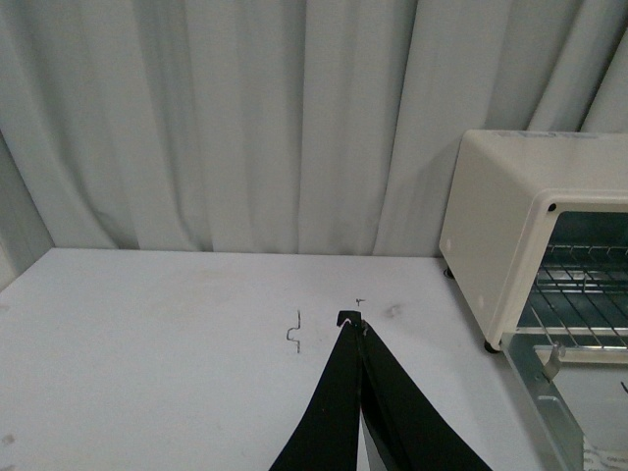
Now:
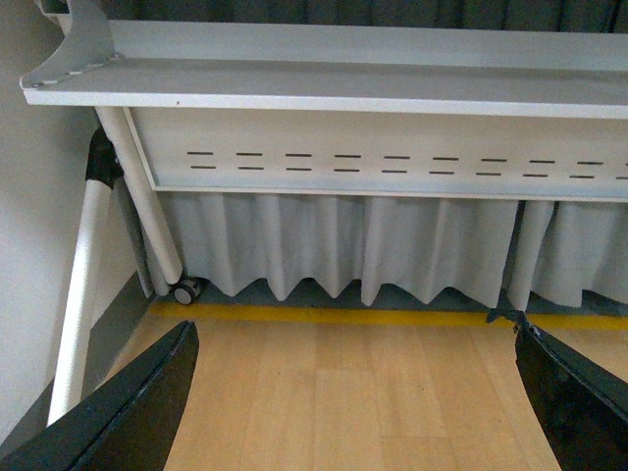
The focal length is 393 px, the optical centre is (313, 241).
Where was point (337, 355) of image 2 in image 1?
hidden
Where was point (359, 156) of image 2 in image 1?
hidden
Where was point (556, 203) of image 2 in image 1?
hidden
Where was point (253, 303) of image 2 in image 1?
hidden
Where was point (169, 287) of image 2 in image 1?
hidden
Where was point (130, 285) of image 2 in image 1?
hidden
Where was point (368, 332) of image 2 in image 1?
hidden
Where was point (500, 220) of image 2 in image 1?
hidden
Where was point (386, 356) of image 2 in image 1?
hidden
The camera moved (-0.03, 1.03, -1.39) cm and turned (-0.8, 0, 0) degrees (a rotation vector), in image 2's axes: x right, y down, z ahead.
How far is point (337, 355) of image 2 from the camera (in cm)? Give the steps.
In image 1: hidden, so can't triangulate
Depth by eye ≈ 81.0 cm
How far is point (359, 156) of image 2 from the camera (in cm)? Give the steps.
In image 1: hidden, so can't triangulate
Depth by eye ≈ 72.3 cm
